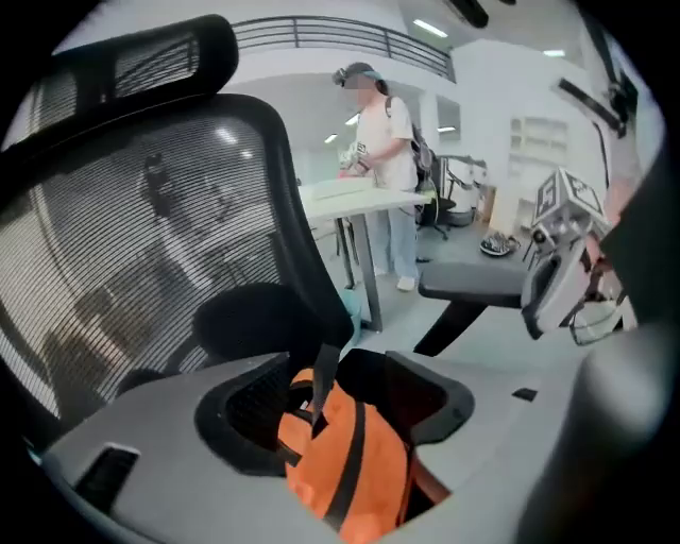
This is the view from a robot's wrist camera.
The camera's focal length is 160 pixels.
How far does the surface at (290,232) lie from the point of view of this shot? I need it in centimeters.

roughly 21.8 centimetres

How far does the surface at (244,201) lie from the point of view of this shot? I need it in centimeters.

roughly 17.2 centimetres

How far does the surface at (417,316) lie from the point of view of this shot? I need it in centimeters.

roughly 101.4 centimetres

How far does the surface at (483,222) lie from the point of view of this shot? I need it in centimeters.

roughly 197.6 centimetres

